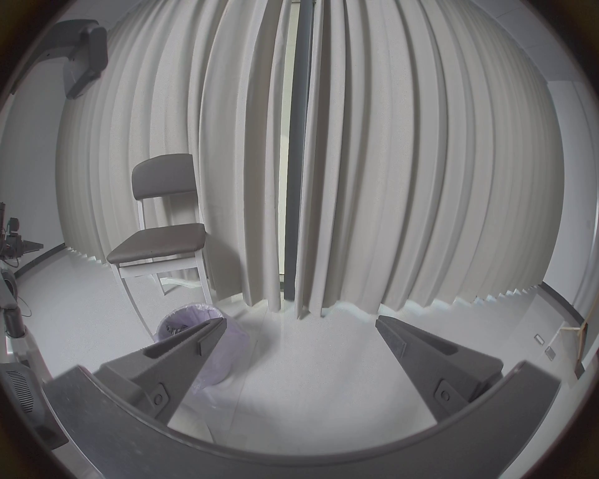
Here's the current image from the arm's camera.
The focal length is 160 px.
Depth of the point at (359, 356) from the viewer? -> It's roughly 58 centimetres from the lens.
Find the distance between the point at (194, 142) and the point at (416, 224). -> About 109 centimetres apart.
Which of the point at (173, 317) and the point at (194, 142) is the camera farther from? -> The more distant is the point at (194, 142).
Would you say the point at (337, 273) is behind the point at (187, 256), depth-wise, from the camera's view? -> Yes.
Report the point-to-point distance between the point at (325, 203) and the point at (173, 317). -> Straight line: 69 centimetres.
Range to the point at (416, 224)? -> 63 centimetres, roughly.
